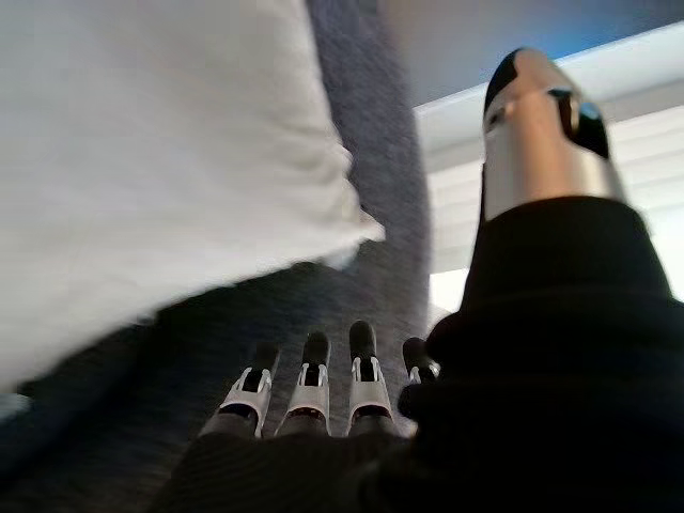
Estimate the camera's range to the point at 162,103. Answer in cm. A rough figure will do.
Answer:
19 centimeters
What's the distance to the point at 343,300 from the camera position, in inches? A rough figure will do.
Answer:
15 inches
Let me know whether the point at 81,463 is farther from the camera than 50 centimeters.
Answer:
no
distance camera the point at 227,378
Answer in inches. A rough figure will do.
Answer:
13 inches
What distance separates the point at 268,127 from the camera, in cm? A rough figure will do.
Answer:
23 centimeters
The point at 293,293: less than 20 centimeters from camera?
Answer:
no
